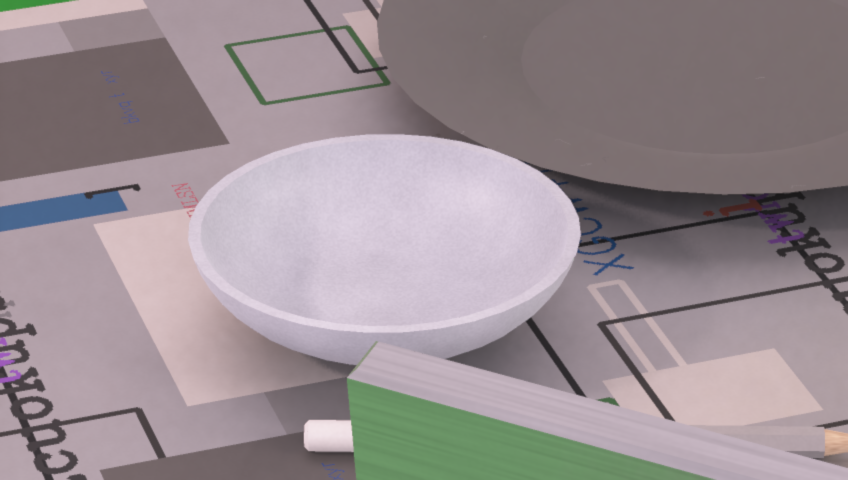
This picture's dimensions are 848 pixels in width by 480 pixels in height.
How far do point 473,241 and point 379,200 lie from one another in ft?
0.092

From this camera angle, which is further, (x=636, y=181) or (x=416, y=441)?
(x=636, y=181)

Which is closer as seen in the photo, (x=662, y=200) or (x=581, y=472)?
(x=581, y=472)

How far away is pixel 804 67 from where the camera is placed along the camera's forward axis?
1001 mm

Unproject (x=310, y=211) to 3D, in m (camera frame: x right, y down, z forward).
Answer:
(-0.029, -0.007, 0.919)

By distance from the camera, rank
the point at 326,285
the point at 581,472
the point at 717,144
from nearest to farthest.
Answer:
the point at 581,472 → the point at 326,285 → the point at 717,144

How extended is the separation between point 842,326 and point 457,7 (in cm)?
18.0

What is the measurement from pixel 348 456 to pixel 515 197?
0.101 meters

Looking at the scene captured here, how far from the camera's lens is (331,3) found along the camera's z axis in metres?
1.044

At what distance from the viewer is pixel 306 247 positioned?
91.4cm

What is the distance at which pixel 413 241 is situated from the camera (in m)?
0.918

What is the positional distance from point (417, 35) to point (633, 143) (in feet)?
0.244

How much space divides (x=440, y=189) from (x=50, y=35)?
15.9 cm

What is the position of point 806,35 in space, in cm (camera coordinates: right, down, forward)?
(10.8, -5.8, 101.7)

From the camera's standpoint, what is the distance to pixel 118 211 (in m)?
0.941

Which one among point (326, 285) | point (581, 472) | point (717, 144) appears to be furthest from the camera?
point (717, 144)

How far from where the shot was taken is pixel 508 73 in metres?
0.993

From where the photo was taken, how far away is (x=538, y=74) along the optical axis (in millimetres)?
997

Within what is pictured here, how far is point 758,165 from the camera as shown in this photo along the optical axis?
938mm

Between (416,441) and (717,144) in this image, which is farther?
(717,144)

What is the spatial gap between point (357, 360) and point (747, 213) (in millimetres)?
135

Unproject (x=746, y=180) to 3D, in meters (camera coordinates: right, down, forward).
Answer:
(0.083, -0.015, 0.927)

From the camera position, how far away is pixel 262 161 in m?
0.914
